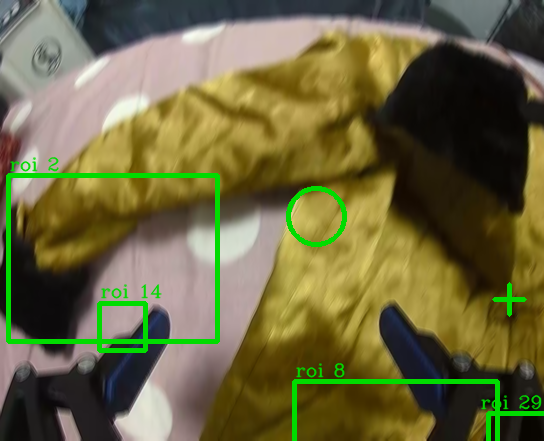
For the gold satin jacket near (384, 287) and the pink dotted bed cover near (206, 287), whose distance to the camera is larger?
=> the pink dotted bed cover
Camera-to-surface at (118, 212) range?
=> 196 mm
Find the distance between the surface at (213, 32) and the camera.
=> 299 mm
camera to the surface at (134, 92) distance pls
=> 286 mm
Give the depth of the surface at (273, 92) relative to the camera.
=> 198 mm
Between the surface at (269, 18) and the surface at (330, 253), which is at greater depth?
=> the surface at (269, 18)
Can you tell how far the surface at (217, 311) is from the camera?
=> 209 mm
